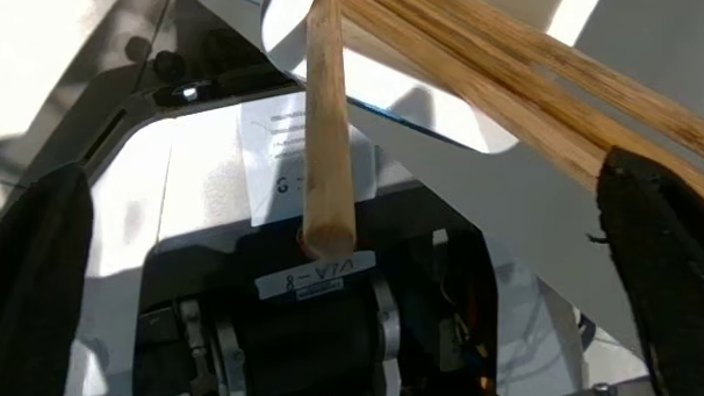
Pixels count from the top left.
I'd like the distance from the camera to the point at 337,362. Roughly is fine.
approx. 67 centimetres
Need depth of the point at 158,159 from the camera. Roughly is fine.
approx. 55 centimetres
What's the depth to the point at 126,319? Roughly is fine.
approx. 54 centimetres
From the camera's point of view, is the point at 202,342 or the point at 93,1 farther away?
the point at 93,1
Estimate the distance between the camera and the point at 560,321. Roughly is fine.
approx. 74 centimetres
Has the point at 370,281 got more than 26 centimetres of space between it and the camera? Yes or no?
yes
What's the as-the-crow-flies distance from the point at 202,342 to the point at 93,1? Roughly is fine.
approx. 36 centimetres
